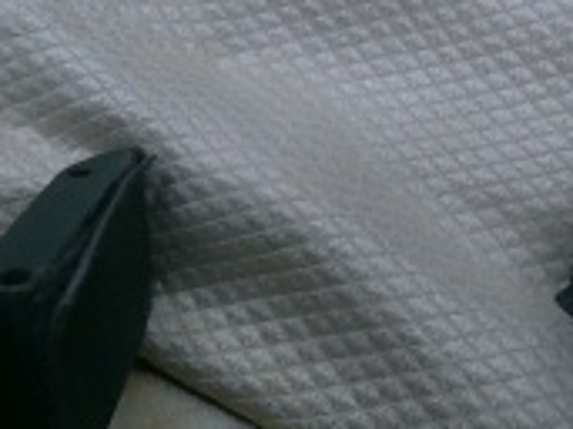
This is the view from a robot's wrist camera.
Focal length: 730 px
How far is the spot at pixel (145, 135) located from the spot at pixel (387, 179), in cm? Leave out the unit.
3.2
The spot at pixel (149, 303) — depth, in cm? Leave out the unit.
9.0
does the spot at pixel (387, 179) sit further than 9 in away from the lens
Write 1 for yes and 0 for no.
0
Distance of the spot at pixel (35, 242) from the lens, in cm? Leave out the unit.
7.0
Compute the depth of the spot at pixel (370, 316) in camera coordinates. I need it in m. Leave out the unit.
0.085
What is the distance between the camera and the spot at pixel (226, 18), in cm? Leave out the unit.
10.9
